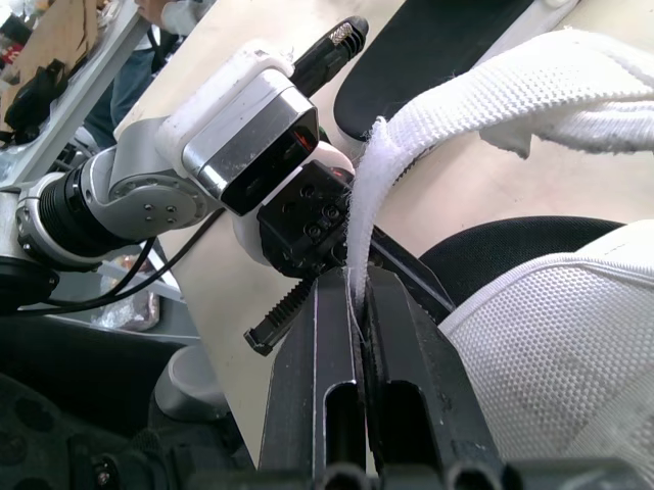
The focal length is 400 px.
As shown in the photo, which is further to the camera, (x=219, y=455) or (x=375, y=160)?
(x=219, y=455)

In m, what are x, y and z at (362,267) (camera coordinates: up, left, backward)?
(-0.005, -0.008, -0.092)

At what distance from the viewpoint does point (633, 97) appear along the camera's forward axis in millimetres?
64

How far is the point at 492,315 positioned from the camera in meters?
0.102

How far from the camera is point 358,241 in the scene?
89mm

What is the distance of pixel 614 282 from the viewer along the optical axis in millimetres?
89

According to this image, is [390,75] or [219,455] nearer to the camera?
[390,75]

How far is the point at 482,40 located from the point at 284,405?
0.211 m

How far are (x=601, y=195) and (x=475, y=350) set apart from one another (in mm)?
109

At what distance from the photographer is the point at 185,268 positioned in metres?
0.306

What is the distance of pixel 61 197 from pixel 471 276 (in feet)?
0.767

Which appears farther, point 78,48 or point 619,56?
point 78,48

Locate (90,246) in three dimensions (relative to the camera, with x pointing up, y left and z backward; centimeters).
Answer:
(0.0, 15.0, -25.0)

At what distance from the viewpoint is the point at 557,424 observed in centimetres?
8.4

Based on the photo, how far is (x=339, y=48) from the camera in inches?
5.18

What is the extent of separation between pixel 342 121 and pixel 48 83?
1234 millimetres

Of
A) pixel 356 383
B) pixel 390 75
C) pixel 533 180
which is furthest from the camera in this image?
pixel 390 75

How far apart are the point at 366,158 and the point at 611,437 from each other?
2.88 inches

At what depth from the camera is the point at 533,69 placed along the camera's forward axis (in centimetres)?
6.8

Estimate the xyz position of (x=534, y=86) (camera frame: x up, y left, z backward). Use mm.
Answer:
(27, -35, -66)

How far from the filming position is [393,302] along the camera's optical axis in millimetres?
82

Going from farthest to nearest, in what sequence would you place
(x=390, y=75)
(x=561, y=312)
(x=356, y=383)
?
(x=390, y=75)
(x=561, y=312)
(x=356, y=383)

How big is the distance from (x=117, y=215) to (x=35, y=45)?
1371 mm
